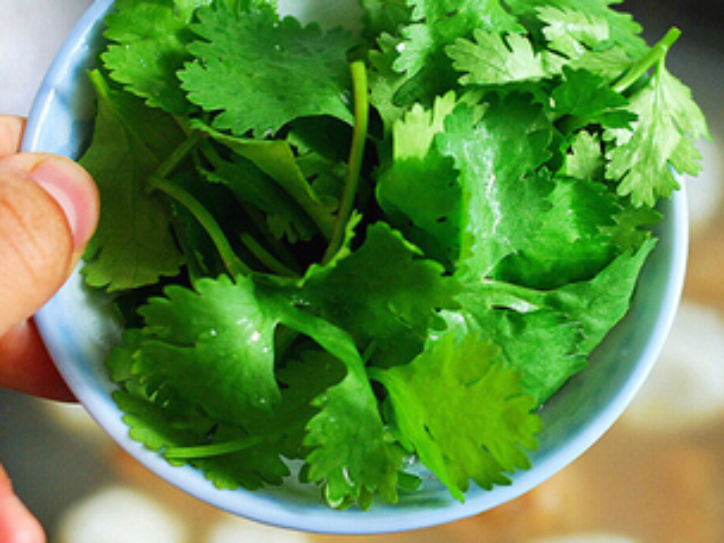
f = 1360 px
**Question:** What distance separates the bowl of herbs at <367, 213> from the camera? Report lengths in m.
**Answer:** About 0.22 m.

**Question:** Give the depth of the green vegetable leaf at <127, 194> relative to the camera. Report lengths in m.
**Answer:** About 0.23 m.

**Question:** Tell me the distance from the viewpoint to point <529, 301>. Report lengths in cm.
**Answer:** About 22 cm.

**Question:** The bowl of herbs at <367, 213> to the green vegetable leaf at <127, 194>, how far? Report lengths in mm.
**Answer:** About 41 mm.

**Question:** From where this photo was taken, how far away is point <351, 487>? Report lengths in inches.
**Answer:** About 8 in.

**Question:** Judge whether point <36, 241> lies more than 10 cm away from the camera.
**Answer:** Yes.

